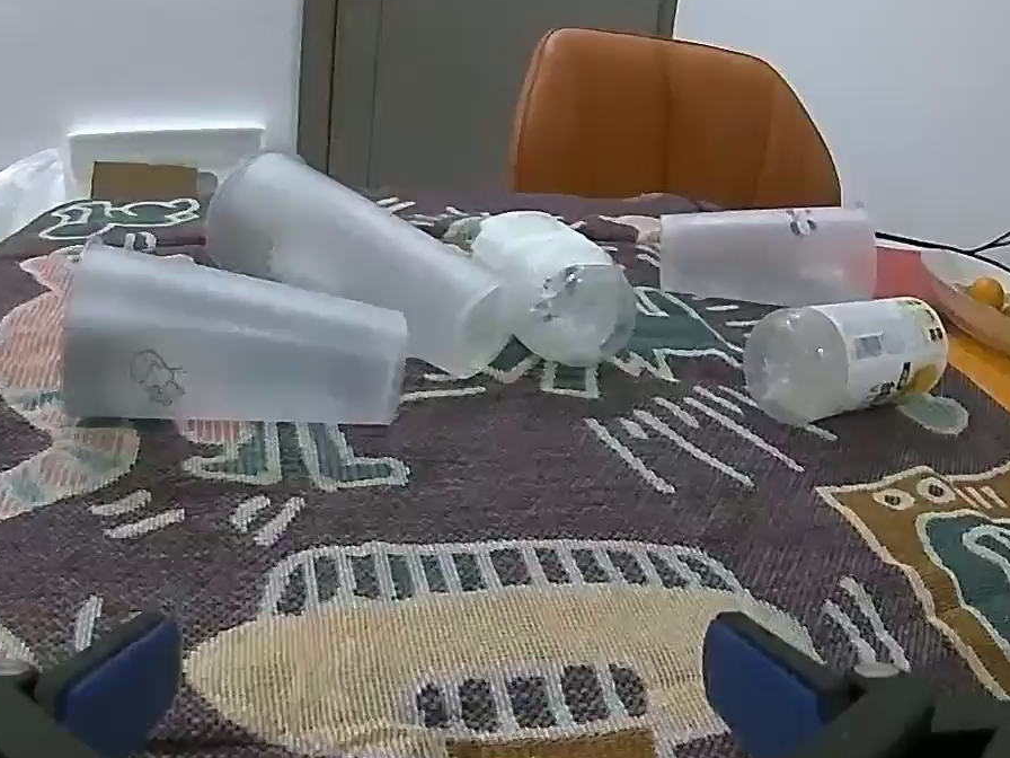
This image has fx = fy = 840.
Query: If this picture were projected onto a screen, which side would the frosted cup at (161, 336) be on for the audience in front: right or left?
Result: left
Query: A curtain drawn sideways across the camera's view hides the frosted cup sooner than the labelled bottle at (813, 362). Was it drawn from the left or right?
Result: left
